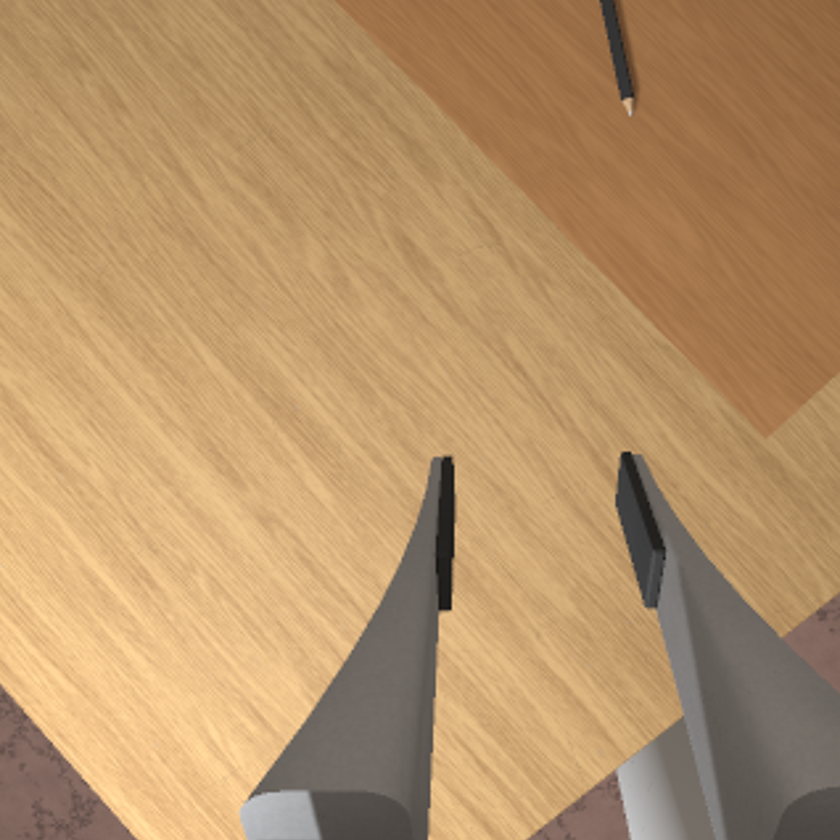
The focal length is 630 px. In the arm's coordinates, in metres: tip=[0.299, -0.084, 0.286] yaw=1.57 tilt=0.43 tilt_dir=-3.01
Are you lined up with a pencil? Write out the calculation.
Pencil: pixel (606, 1)
Where the gripper would land: (523, 364)
Offset right in the picture ≈ 0.054 m
Offset up in the picture ≈ 0.222 m
Picture right, in the arm's axes = (cos(yaw), sin(yaw)) = (cos(1.57), sin(1.57)) = (0.001, 1.000)
Picture up, in the arm's axes = (-sin(yaw), cos(yaw)) = (-1.000, 0.001)
Move = offset right × picture right + offset up × picture up = 0.054 × (0.001, 1.000) + 0.222 × (-1.000, 0.001) = (-0.222, 0.054) m
Goal = tip + move = (0.299, -0.084) + (-0.222, 0.054) = (0.077, -0.030) m
Distance to move = √((-0.222)² + 0.054²) = 0.228 m
Lined up (within 0.02 m)? 0.228 ≥ 0.02, so no
